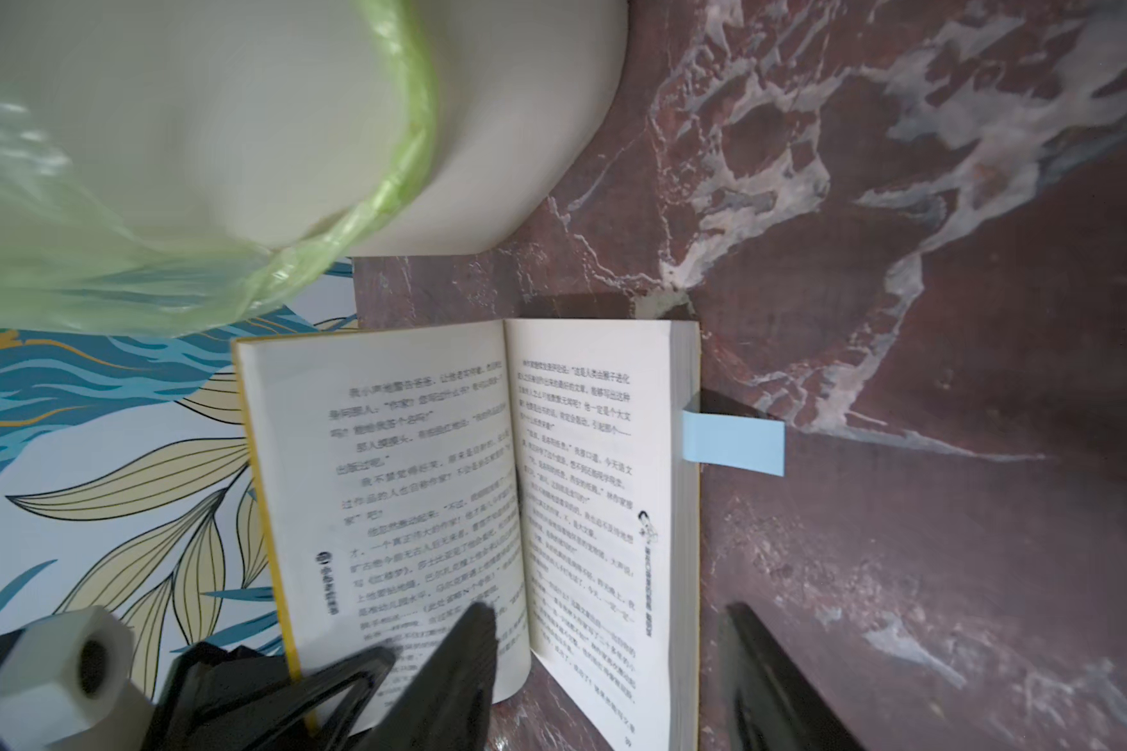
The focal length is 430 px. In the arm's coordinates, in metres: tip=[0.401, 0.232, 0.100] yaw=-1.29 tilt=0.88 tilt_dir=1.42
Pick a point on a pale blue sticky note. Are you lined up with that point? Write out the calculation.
Pale blue sticky note: pixel (733, 442)
Where the gripper would land, going straight down: (791, 506)
Offset right in the image ~ -0.022 m
Offset up in the image ~ 0.019 m
Image right, in the arm's axes = (cos(yaw), sin(yaw)) = (cos(-1.29), sin(-1.29)) = (0.277, -0.961)
Image up, in the arm's axes = (-sin(yaw), cos(yaw)) = (0.961, 0.277)
Move = offset right * image right + offset up * image up = -0.022 * (0.277, -0.961) + 0.019 * (0.961, 0.277) = (0.012, 0.026) m
Target = tip + move = (0.401, 0.232) + (0.012, 0.026) = (0.413, 0.258) m
Length of the move = sqrt(0.012**2 + 0.026**2) = 0.029 m
Lined up (within 0.02 m)? 0.029 >= 0.02, so no
